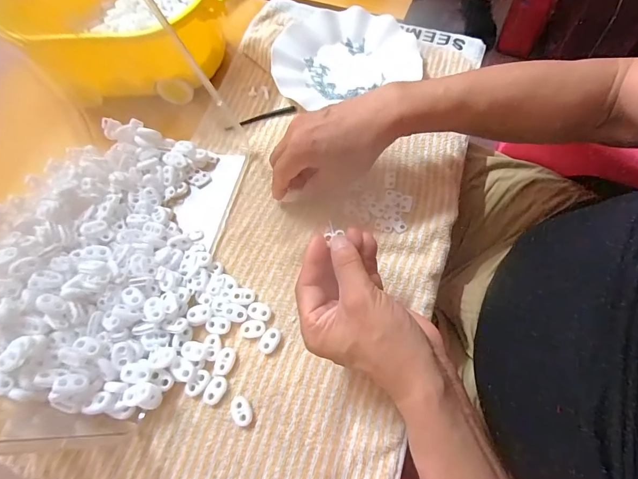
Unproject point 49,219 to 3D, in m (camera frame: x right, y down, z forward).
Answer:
(-0.238, -0.020, 0.348)

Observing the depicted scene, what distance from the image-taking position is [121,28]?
1.465 ft

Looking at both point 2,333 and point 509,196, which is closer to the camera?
point 2,333

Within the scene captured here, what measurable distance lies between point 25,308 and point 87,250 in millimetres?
61

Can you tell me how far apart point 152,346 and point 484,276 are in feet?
1.06

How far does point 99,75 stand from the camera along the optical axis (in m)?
0.41

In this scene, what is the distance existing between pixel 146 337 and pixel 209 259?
8.3 cm

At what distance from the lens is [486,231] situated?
437 millimetres

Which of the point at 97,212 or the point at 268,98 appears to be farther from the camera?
the point at 268,98

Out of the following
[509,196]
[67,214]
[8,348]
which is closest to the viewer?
[8,348]

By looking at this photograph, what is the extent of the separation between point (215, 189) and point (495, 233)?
397mm

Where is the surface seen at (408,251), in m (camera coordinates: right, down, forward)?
(0.092, 0.011, 0.358)

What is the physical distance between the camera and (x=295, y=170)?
0.34 metres

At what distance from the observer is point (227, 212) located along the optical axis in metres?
0.40

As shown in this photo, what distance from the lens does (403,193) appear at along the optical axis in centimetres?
38.3

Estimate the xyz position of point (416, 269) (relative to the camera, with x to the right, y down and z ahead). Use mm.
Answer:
(96, 28, 349)

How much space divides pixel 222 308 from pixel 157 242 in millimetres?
93

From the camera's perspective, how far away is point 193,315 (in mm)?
347

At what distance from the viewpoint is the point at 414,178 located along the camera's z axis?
39.1 cm

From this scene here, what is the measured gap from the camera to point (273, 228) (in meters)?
0.39

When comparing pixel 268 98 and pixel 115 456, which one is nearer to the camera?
pixel 115 456

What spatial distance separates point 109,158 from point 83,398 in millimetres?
227

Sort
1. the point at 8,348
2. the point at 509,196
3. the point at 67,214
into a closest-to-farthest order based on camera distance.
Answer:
the point at 8,348
the point at 67,214
the point at 509,196
